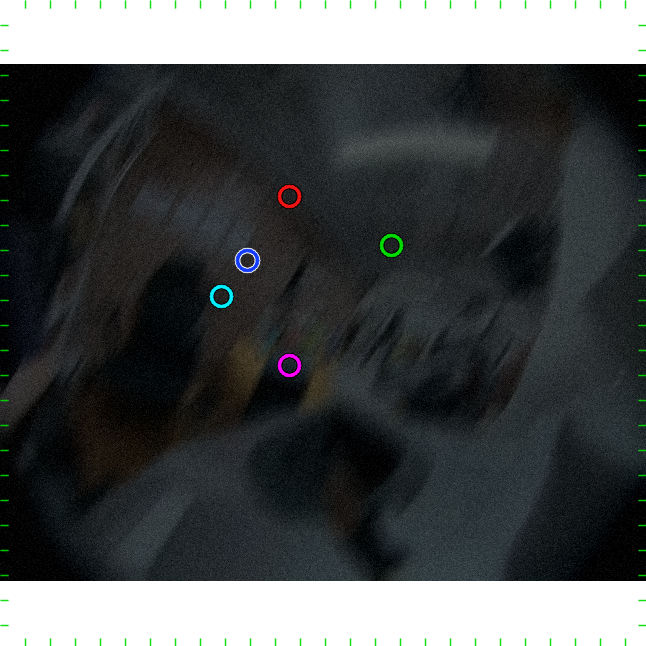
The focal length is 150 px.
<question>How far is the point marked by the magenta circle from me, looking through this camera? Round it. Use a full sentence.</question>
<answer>In this image, the depth of the point marked by the magenta circle is roughly 0.5 m.</answer>
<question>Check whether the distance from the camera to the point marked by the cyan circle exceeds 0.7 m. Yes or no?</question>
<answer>Yes.</answer>
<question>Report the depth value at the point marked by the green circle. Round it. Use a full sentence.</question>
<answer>The distance between the lens and the point marked by the green circle is 2.5 m.</answer>
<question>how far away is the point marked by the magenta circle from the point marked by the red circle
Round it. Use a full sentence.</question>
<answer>The estimated distance from the point marked by the magenta circle to the point marked by the red circle is 2.1 m.</answer>
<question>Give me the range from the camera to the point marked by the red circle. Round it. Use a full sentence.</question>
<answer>The distance from the camera to the point marked by the red circle comes out to 1.6 m.</answer>
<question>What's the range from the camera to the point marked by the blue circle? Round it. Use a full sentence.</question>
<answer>The range from the camera to the point marked by the blue circle is 1.5 m.</answer>
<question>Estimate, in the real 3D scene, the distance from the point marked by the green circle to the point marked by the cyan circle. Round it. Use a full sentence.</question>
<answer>A straight line from the point marked by the green circle to the point marked by the cyan circle would be 2.8 m long.</answer>
